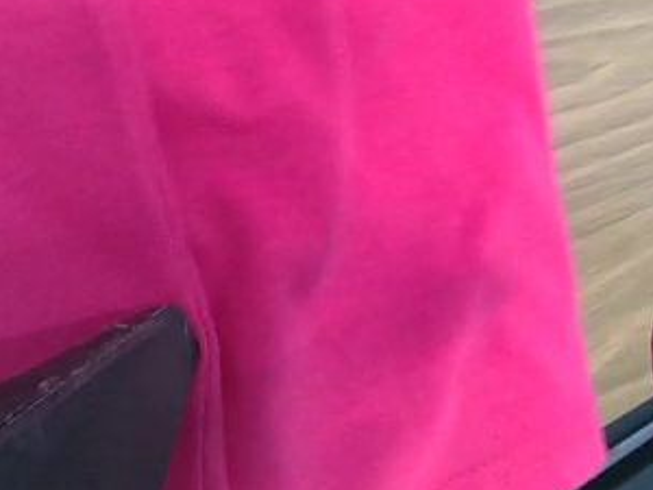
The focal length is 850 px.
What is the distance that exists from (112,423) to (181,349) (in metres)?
0.03

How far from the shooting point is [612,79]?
0.23 m

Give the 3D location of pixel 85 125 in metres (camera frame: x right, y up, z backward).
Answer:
(-0.041, 0.021, -0.155)

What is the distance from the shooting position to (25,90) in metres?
0.15

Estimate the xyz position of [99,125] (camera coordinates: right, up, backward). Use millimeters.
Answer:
(-39, 21, -156)

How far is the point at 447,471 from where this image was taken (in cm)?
20.3

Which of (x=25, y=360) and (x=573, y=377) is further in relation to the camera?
(x=573, y=377)

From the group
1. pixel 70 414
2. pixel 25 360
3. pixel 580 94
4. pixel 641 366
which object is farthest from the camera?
pixel 641 366

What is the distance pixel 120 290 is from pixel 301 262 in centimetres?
3.7

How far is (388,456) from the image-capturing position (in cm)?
18.9

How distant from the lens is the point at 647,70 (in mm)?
240

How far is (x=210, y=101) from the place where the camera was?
167 millimetres

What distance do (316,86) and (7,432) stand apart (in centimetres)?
10.0

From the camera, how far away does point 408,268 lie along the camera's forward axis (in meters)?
0.19

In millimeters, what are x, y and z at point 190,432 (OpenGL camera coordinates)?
(-25, -35, -163)

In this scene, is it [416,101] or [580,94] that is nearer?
[416,101]

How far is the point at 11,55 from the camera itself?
0.479 ft

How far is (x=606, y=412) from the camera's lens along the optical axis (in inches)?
10.14

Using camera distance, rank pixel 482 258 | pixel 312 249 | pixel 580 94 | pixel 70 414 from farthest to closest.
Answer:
pixel 580 94 → pixel 482 258 → pixel 312 249 → pixel 70 414

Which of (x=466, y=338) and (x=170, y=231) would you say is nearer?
(x=170, y=231)

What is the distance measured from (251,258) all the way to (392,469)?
5.8 cm

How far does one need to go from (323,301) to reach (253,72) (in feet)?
0.16

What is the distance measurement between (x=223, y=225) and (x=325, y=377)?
3.9 cm
